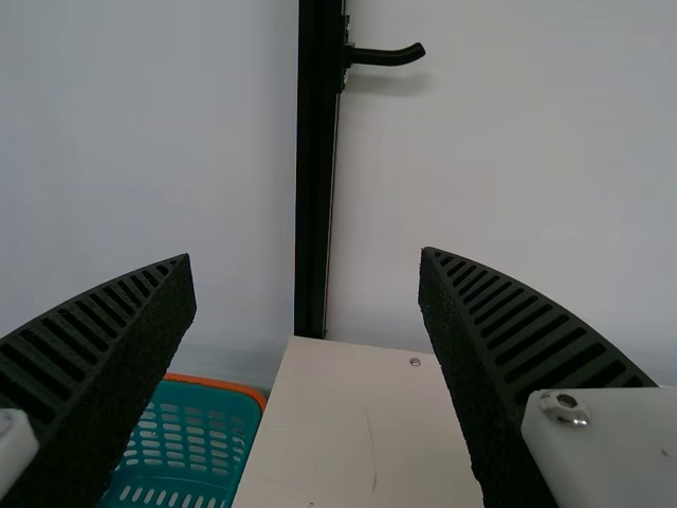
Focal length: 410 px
Prompt: Relative to the camera, is the black hook @ (387, 56) nearer than the spot at pixel (586, 339)? Answer in JSON.
Response: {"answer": false}

Prompt: Which one's nearer, the spot at pixel (237, 481) or the spot at pixel (378, 342)? Answer in JSON.
Response: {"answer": "spot at pixel (237, 481)"}

Prompt: What's the depth to the spot at pixel (653, 19)? Use mm. Answer in JSON.
Response: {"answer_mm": 396}

Prompt: camera to the spot at pixel (415, 255) longer than camera to the spot at pixel (471, 19)? Answer in JSON.
Response: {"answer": true}

Prompt: Estimate the camera's range to the spot at pixel (266, 217). Use mm. Answer in JSON.
Response: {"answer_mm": 533}

Prompt: What distance separates the black hook @ (387, 56) from the spot at pixel (415, 255)? Use mm. Answer in JSON.
Response: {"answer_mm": 250}

